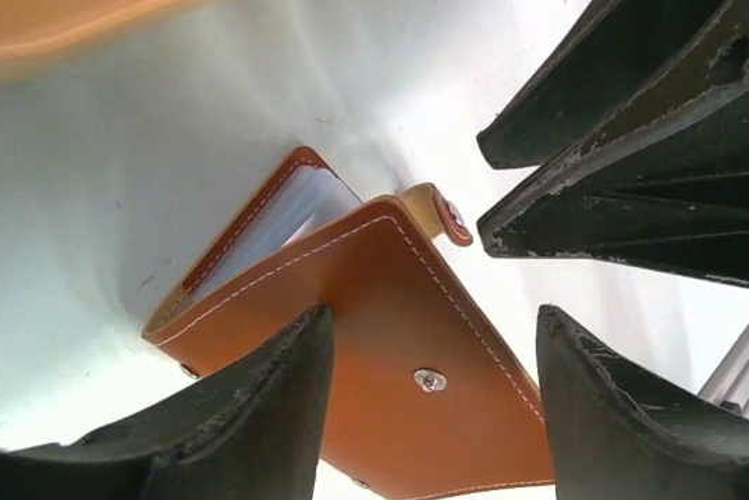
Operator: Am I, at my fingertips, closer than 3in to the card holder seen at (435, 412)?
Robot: yes
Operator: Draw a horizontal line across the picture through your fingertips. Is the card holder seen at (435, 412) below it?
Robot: yes
